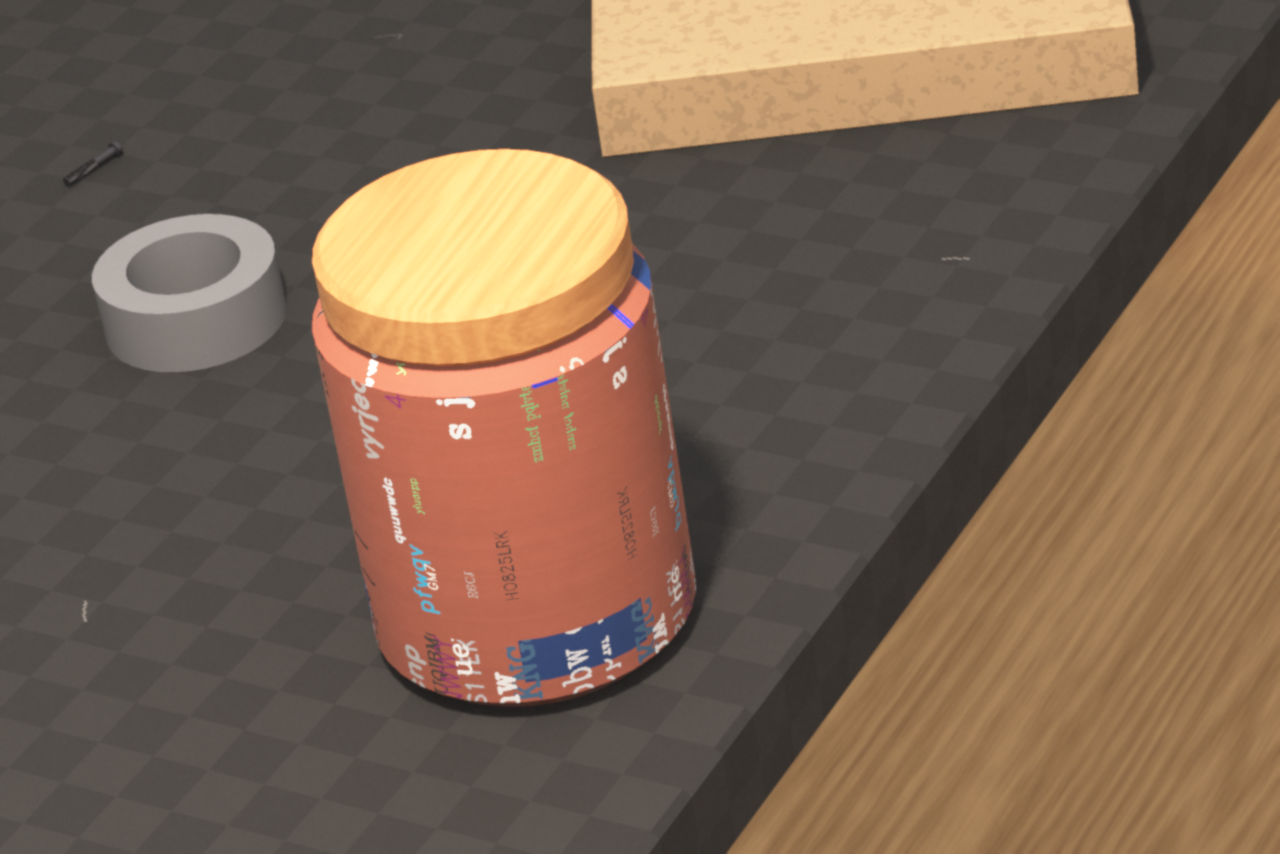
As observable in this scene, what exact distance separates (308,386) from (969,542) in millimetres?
1530

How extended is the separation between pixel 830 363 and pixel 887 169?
0.321 ft

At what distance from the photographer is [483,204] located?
0.939 metres

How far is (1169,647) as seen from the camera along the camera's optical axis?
247.8 cm

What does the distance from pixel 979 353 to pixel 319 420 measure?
17.5 centimetres

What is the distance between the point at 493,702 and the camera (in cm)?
96.0

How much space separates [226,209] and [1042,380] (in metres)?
0.252

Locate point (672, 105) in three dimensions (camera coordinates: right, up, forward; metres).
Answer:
(0.009, 0.092, 1.165)

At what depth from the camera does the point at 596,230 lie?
923 mm

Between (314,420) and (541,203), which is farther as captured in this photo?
(314,420)

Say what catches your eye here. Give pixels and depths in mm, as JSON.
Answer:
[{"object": "jar", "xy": [503, 426], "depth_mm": 915}]

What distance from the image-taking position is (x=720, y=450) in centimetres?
104.5

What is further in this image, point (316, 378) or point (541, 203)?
point (316, 378)

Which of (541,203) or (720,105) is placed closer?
(541,203)

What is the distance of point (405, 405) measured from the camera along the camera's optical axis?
916mm

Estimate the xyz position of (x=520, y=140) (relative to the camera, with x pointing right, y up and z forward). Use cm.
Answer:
(-3.5, 8.4, 118.9)

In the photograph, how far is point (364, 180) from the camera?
3.877 ft

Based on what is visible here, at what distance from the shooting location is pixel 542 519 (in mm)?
930
